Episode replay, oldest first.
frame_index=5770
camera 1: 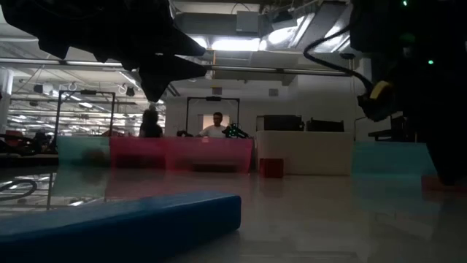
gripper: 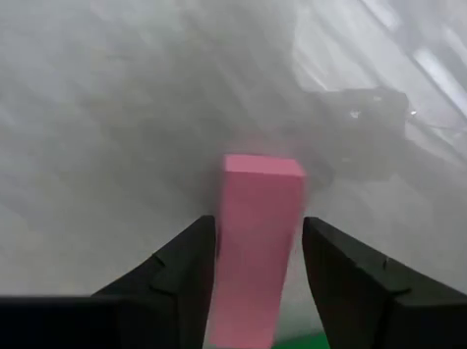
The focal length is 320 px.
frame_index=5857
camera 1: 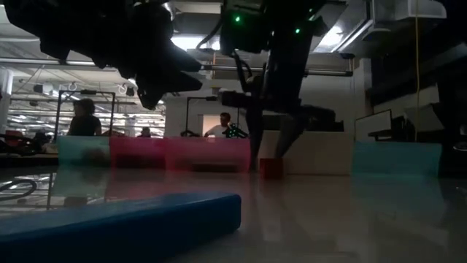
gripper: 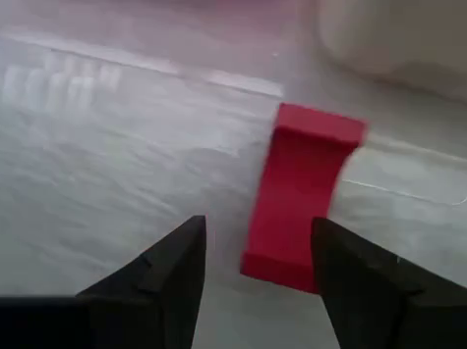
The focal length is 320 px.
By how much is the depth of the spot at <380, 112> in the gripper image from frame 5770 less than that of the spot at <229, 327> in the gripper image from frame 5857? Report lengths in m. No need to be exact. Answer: 0.04
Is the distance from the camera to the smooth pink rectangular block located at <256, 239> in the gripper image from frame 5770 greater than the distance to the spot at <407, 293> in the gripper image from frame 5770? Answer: yes
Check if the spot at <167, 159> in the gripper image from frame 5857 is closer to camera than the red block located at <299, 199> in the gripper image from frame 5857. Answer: no
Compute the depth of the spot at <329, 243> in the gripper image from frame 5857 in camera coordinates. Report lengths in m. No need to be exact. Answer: 0.09
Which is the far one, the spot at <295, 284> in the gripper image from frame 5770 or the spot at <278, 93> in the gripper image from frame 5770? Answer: spot at <295, 284> in the gripper image from frame 5770
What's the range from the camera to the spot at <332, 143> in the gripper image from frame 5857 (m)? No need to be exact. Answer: 0.11
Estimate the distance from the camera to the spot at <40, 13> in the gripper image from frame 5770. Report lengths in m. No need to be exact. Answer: 0.10
